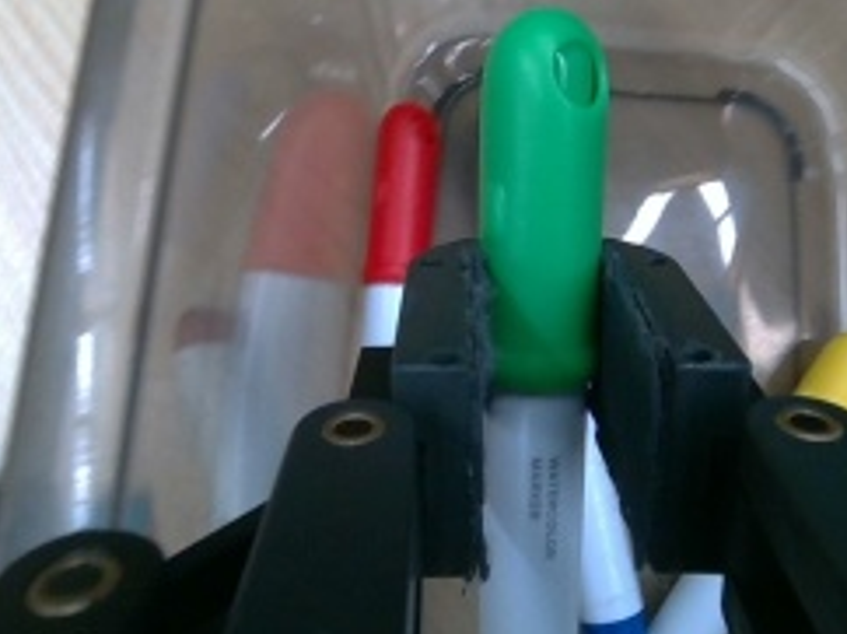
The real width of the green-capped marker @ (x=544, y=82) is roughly 1.7 cm.
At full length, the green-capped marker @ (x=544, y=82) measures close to 5.2 cm.
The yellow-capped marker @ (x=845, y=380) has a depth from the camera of 18.2 cm.
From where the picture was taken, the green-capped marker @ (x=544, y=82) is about 10.1 cm away.
